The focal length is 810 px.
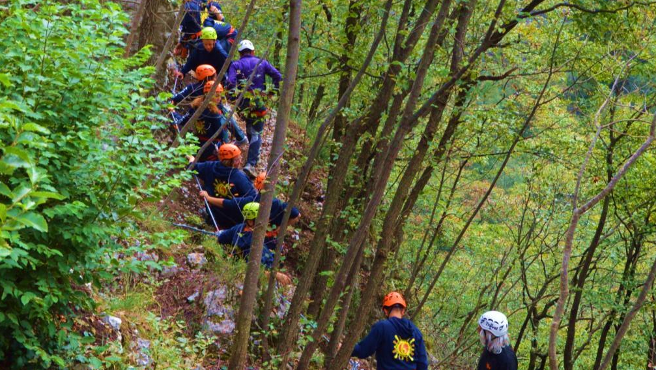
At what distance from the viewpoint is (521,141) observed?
12.2 metres

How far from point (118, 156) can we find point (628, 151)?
10.8 meters

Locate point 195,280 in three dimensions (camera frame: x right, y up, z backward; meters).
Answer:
(-1.60, -1.16, -10.03)

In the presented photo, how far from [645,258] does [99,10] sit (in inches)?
645

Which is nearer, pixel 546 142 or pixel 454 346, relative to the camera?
pixel 546 142

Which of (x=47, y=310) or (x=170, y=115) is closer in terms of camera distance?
(x=47, y=310)

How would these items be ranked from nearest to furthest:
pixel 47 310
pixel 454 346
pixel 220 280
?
pixel 47 310
pixel 220 280
pixel 454 346

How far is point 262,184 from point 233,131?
3119 mm

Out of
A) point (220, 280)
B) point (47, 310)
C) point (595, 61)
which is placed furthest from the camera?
point (595, 61)

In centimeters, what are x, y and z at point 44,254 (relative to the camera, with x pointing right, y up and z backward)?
(-181, -45, -538)

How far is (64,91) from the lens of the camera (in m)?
5.43

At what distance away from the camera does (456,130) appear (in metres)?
12.5

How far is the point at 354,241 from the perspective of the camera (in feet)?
26.6

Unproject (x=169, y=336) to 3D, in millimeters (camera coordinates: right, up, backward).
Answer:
(-1473, -1418, -7712)

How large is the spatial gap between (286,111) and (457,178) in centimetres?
788

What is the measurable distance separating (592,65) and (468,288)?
35.9ft

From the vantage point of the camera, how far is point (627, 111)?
1378cm

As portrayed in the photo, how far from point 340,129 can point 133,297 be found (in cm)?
604

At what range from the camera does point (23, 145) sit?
4938 mm

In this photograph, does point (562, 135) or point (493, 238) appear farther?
point (493, 238)

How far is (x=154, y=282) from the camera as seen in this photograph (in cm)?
810

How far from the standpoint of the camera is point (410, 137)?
11493 mm

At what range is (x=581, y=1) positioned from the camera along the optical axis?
31.6 ft
